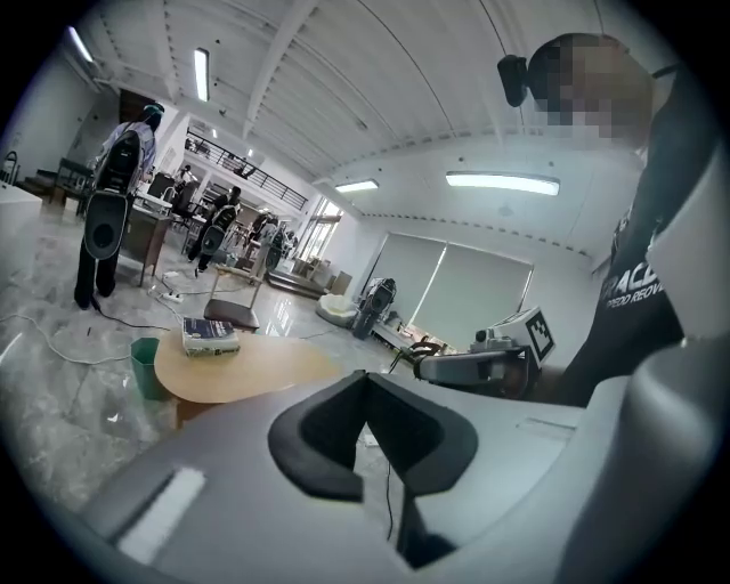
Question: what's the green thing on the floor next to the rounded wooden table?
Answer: it looks like a small green bin.

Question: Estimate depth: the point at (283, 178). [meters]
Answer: 7.70 m

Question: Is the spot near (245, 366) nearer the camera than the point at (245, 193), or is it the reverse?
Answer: the spot near (245, 366)

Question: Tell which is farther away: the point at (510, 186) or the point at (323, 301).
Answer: the point at (323, 301)

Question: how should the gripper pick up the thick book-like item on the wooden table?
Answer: close the jaws firmly on two opposite sides and lift it straight up, keeping it level.

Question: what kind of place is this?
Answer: a big indoor workspace with a shiny tiled floor

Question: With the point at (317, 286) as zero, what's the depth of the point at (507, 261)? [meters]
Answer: -2.46 m

